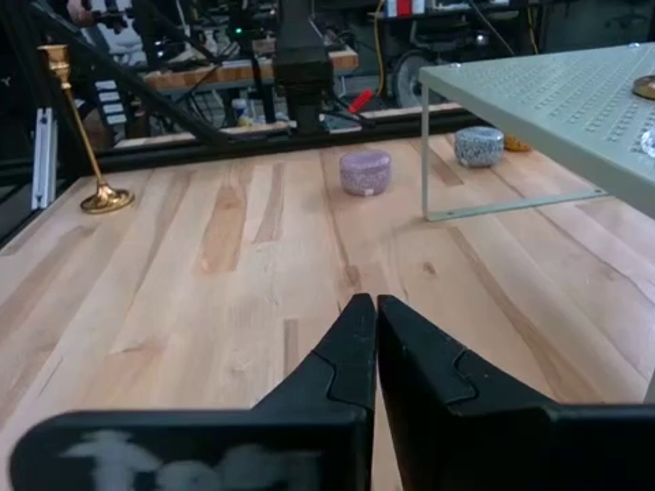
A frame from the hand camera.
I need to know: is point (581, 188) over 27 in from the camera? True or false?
false
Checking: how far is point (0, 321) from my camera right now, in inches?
14.9 in from the camera.
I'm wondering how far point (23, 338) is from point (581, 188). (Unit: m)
That's roughly 0.557 m.
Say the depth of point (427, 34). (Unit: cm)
Looks like 364.2 cm.
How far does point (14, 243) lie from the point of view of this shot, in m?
Approximately 0.507 m.
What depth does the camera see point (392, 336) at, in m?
0.087 m, roughly.
